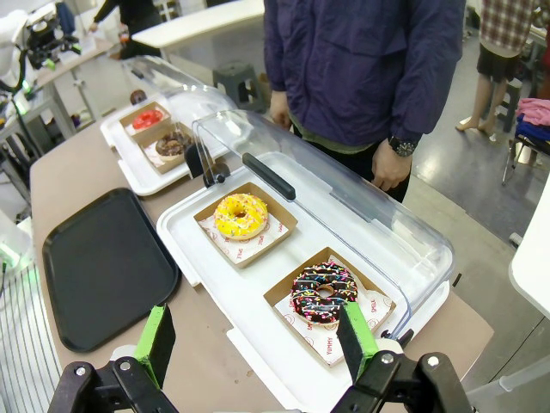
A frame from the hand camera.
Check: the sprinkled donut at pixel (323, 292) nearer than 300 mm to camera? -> No
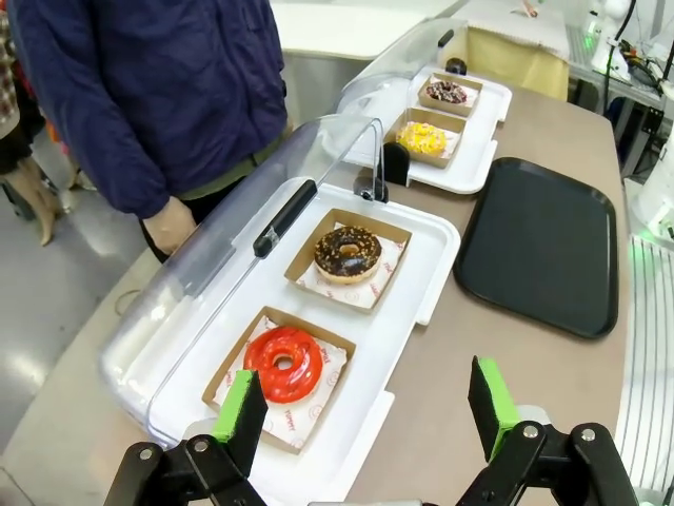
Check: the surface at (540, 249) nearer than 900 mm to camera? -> Yes
